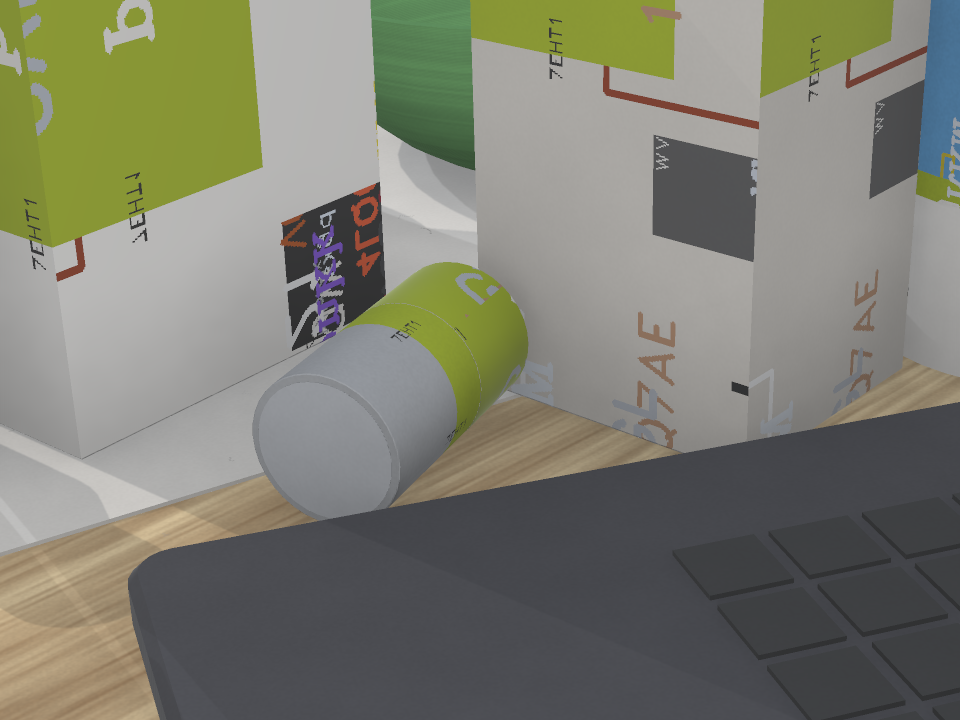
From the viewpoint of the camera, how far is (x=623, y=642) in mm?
306

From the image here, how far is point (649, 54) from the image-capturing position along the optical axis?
0.357 metres

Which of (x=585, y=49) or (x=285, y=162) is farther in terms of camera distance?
(x=285, y=162)

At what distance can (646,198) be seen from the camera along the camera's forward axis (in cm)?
37.0

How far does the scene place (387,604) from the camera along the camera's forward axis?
31.8 cm

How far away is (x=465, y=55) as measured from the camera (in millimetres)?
490

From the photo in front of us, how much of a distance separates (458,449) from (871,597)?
0.109 m

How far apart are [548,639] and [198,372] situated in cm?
13.6

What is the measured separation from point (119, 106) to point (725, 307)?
129 millimetres

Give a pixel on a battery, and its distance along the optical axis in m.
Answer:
(390, 392), 0.354 m

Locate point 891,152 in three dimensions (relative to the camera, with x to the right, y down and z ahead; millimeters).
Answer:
(87, -44, 389)

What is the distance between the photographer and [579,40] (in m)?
0.367

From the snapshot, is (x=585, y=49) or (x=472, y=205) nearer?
(x=585, y=49)

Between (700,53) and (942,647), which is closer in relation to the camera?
(942,647)

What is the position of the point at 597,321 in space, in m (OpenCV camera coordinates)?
(0.025, -0.008, 0.390)

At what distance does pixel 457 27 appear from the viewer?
48.6 centimetres

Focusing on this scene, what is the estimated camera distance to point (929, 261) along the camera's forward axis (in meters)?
0.413

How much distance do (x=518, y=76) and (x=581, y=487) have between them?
8.8 cm
